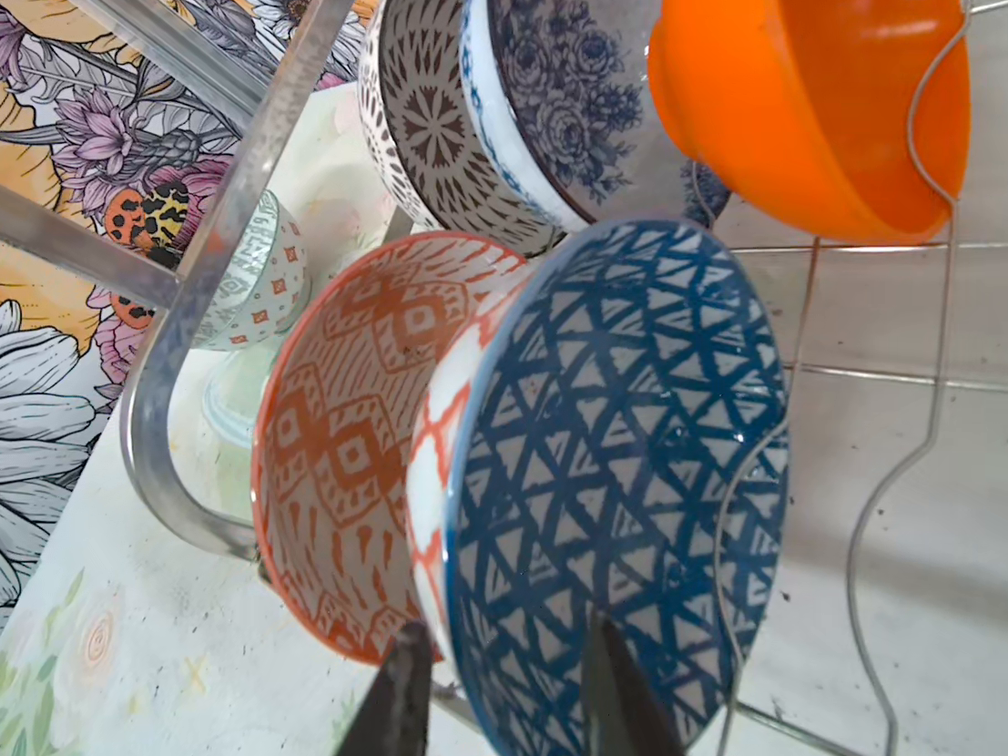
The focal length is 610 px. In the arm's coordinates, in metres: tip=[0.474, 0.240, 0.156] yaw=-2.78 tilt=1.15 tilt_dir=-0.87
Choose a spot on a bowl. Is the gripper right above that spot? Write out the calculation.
Bowl: at (790, 63)
Spot straight below the gripper: (705, 678)
Offset right in the image ≈ 0.064 m
Offset up in the image ≈ 0.095 m
Image right, in the arm's axes = (cos(yaw), sin(yaw)) = (cos(-2.78), sin(-2.78)) = (-0.935, -0.354)
Image up, in the arm's axes = (-sin(yaw), cos(yaw)) = (0.354, -0.935)
Move = offset right × image right + offset up × image up = 0.064 × (-0.935, -0.354) + 0.095 × (0.354, -0.935) = (-0.026, -0.111) m
Goal = tip + move = (0.474, 0.240) + (-0.026, -0.111) = (0.448, 0.129) m
Length of the move = √((-0.026)² + (-0.111)²) = 0.114 m
Lined up (within 0.02 m)? 0.114 ≥ 0.02, so no
